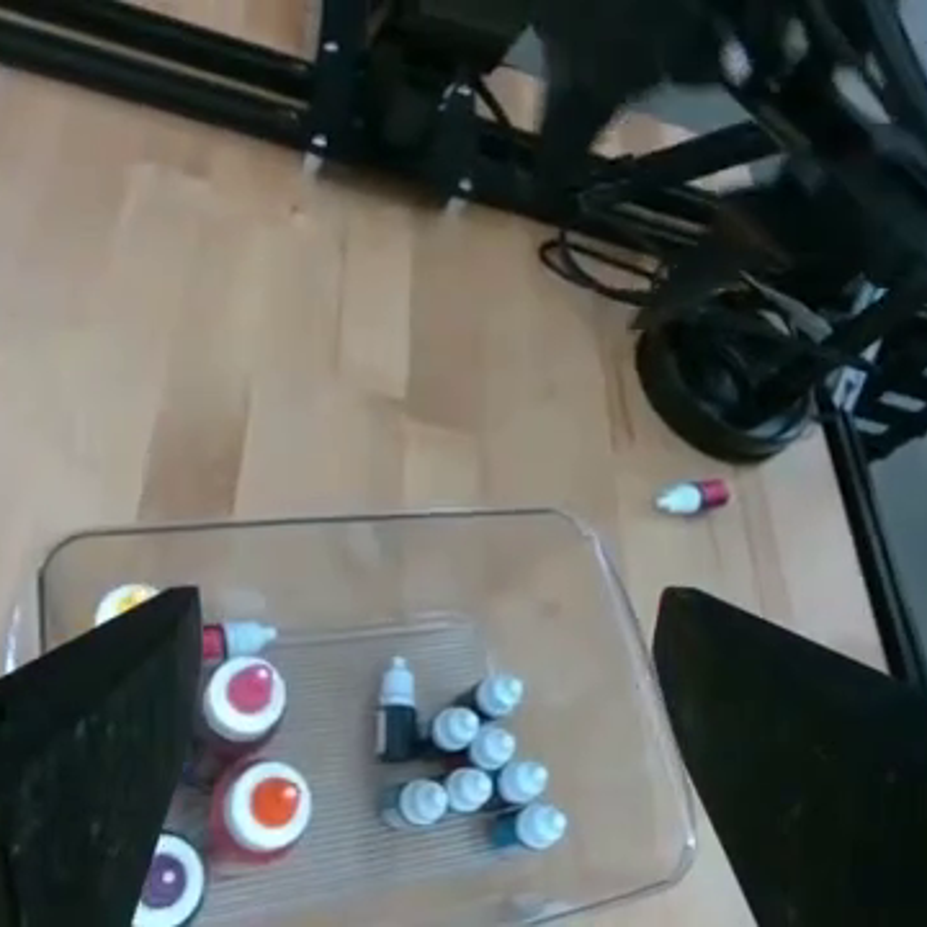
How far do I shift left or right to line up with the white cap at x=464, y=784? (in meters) 0.04 m right.
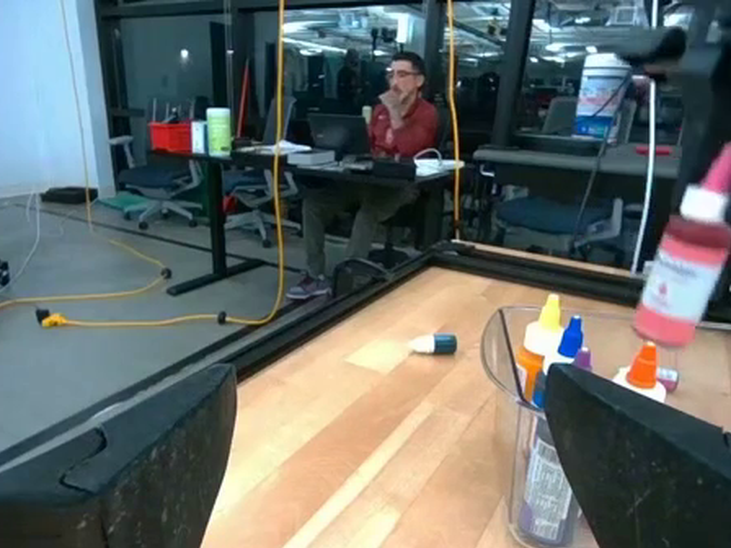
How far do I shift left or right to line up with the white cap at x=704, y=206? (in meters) 0.18 m right.
